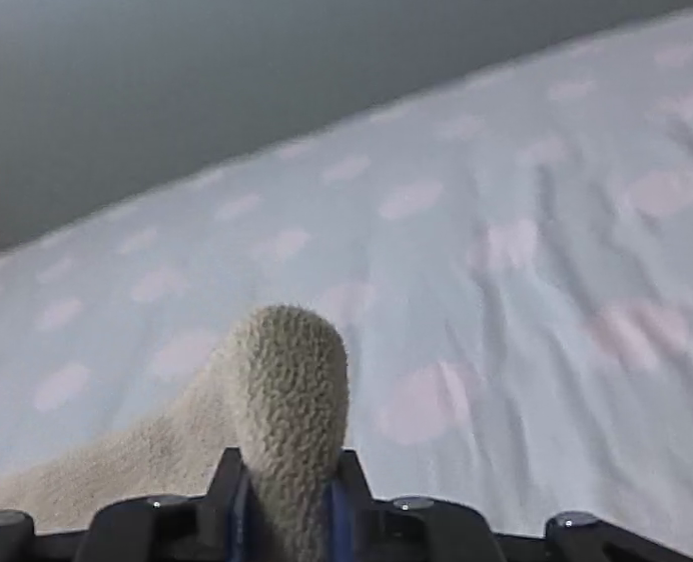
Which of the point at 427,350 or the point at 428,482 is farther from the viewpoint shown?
the point at 427,350

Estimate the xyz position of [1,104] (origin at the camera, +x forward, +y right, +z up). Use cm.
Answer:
(178.2, -90.2, 47.0)

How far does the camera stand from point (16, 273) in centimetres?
108.3

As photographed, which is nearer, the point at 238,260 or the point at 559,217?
the point at 559,217

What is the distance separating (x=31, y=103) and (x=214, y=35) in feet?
1.751

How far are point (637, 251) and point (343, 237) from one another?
0.993 feet

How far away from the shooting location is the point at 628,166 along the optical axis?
0.642 meters

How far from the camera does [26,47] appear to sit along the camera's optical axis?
170.0 cm

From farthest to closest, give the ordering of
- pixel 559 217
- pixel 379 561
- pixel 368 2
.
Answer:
1. pixel 368 2
2. pixel 559 217
3. pixel 379 561

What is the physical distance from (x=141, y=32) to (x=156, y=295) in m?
1.103

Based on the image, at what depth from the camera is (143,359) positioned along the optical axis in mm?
678

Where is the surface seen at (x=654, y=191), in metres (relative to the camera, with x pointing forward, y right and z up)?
(0.587, 0.259, 0.075)

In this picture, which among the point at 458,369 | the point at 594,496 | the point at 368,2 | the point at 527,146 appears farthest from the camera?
the point at 368,2

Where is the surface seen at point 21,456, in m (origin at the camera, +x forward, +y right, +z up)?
(0.614, -0.290, -0.158)

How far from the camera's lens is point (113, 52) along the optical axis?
1.697m

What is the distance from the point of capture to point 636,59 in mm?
861

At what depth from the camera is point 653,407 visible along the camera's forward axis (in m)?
0.400

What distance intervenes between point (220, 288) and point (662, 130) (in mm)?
467

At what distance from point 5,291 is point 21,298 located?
0.254ft

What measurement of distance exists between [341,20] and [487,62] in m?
0.340

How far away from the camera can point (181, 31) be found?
1662mm

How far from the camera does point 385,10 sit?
5.232ft
